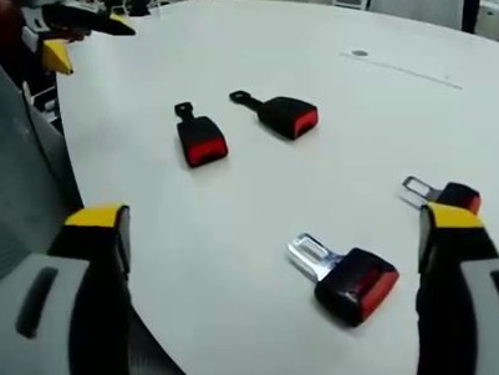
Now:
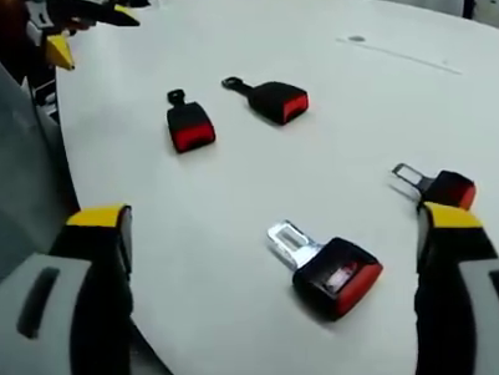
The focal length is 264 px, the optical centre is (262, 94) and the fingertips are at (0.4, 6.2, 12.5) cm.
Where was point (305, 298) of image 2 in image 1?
[327, 306]
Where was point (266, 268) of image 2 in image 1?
[287, 280]
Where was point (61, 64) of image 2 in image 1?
[60, 69]
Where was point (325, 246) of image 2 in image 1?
[345, 256]
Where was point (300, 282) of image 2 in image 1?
[323, 292]
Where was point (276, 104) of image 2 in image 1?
[287, 119]
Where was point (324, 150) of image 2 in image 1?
[334, 164]
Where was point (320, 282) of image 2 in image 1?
[344, 291]
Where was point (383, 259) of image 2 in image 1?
[398, 267]
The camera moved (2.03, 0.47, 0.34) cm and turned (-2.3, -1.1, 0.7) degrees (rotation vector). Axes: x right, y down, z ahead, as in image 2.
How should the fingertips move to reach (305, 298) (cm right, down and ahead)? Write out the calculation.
In image 1: (327, 306)
Lens distortion: too large to triangulate
Depth: about 13.7 cm
Right of the camera: about 2.9 cm
Down from the camera: about 13.7 cm
From the fingertips = (right, down, depth) - fingertips = (2.9, 13.7, 13.7) - (0.4, 6.2, 12.5) = (2.5, 7.5, 1.2) cm
Is that point where the fingertips would close? no
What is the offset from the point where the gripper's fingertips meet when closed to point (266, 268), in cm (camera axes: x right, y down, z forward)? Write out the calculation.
In image 1: (287, 280)
Lens distortion: too large to triangulate
Depth: about 16.6 cm
Right of the camera: about 0.3 cm
Down from the camera: about 13.0 cm
From the fingertips = (right, down, depth) - fingertips = (0.3, 13.0, 16.6) - (0.4, 6.2, 12.5) = (-0.1, 6.8, 4.1) cm
Is that point where the fingertips would close? no
